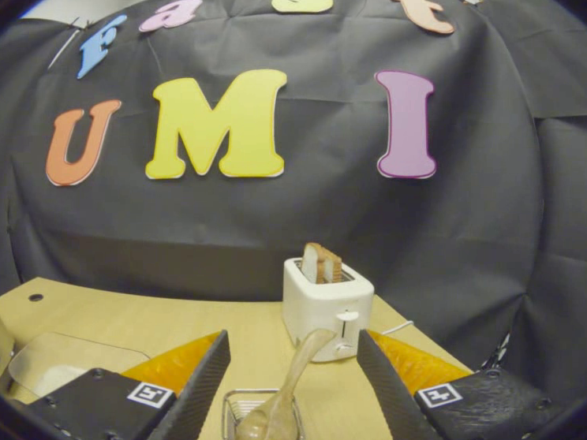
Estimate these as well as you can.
**Question:** I'd like the distance from the camera to the wooden spoon at <284, 396>.
**Answer:** About 20.7 centimetres

**Question:** Distance of the spot at pixel <239, 162> from the lens?
**Answer:** About 57.6 centimetres

**Question:** Report the point-to-point distance between the spot at pixel <351, 394> and the wooden spoon at <284, 396>.
**Answer:** About 16.2 centimetres

**Question:** Quick check: how far is the spot at pixel <239, 162> from the spot at pixel <173, 138>?
**Answer:** About 19.8 centimetres

**Question:** Give an estimate of the distance between the spot at pixel <243, 222> and the spot at pixel <390, 296>.
**Answer:** About 44.6 centimetres

